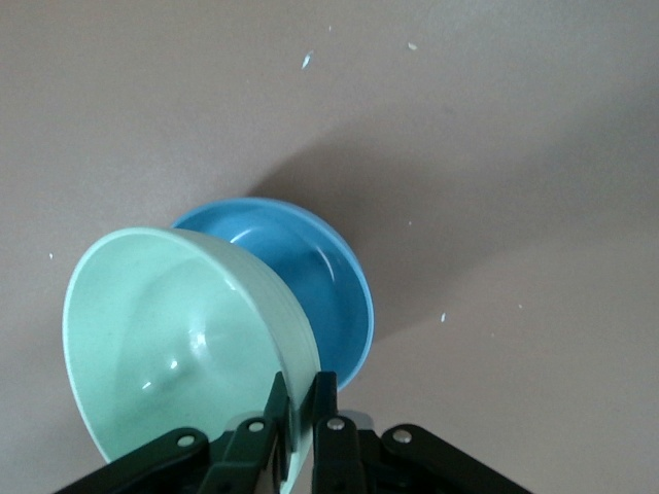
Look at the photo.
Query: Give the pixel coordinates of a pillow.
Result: There isn't a pillow in this view.
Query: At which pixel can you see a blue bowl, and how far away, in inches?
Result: (319, 289), 10 inches
